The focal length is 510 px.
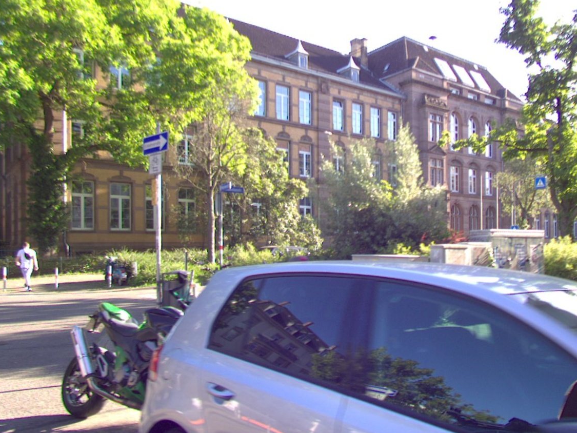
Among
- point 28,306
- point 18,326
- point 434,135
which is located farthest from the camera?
point 434,135

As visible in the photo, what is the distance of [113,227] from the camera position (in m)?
40.6

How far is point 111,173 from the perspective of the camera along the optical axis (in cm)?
3349

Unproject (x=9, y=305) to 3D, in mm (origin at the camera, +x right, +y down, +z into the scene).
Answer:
(-6955, 2193, 13559)

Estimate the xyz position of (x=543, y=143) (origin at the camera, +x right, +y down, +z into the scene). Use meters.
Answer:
(12.21, -3.40, 23.56)

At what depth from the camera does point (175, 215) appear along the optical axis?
35.6 m

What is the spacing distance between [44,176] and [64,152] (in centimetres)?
510

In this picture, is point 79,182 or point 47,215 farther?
point 79,182

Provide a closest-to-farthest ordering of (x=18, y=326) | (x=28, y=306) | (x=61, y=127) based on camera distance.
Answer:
(x=18, y=326)
(x=28, y=306)
(x=61, y=127)

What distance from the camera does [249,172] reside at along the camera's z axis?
31181mm

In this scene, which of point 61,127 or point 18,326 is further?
point 61,127

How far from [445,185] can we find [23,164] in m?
29.9

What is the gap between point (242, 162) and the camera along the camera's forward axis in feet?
97.2

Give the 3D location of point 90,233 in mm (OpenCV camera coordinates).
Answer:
(-11964, 1046, 32624)

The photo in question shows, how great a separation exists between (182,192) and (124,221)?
5.82 m

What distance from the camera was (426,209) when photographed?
433 inches

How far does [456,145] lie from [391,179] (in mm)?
13655

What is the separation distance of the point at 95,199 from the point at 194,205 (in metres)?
8.49

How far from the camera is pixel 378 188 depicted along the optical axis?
34.3 feet

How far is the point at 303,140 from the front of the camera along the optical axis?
1656 inches

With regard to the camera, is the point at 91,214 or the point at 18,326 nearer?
the point at 18,326

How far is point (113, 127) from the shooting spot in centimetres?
2583

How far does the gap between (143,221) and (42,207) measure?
784 cm
